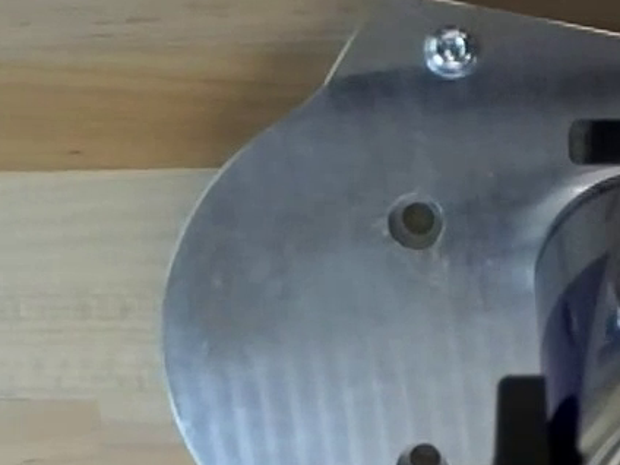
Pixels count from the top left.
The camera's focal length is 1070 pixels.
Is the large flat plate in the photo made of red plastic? No, the large flat plate is silver-grey and appears to be metal.
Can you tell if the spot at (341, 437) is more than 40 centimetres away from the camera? no
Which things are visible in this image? The image shows a silver metal plate with holes, a shiny screw, a light wooden surface, black parts, and part of a shiny curved object at the right edge.
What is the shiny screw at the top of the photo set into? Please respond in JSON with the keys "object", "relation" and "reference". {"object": "shiny screw", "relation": "in", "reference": "silver metal plate"}
